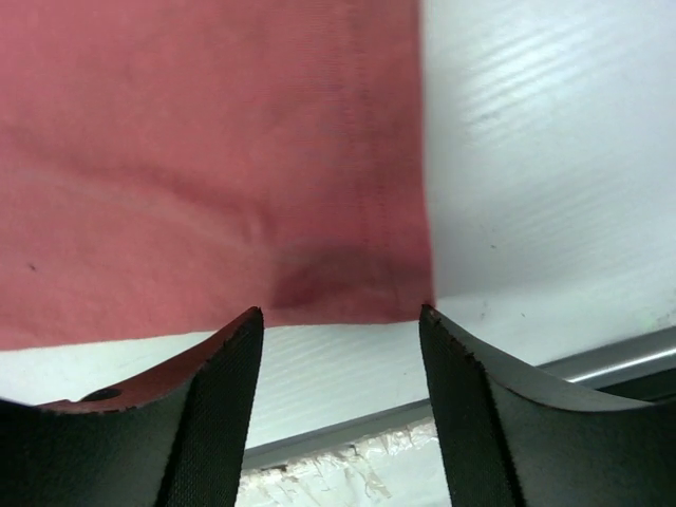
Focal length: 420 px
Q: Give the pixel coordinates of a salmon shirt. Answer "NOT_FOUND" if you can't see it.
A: x=212, y=158
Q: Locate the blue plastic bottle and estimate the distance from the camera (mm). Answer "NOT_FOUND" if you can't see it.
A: NOT_FOUND
